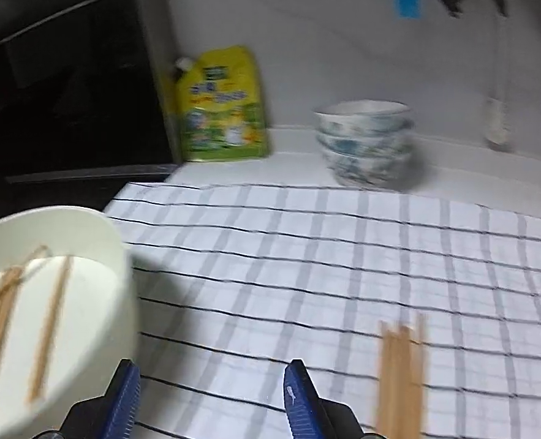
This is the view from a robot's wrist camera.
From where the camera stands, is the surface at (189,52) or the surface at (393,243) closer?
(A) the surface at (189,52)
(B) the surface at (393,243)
(B) the surface at (393,243)
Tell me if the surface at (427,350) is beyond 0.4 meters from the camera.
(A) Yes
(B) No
(B) No
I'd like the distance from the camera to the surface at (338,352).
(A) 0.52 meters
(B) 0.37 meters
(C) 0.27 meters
(C) 0.27 meters
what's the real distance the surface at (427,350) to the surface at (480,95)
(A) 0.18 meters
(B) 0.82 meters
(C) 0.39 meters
(C) 0.39 meters
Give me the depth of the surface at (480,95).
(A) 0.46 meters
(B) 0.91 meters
(A) 0.46 meters
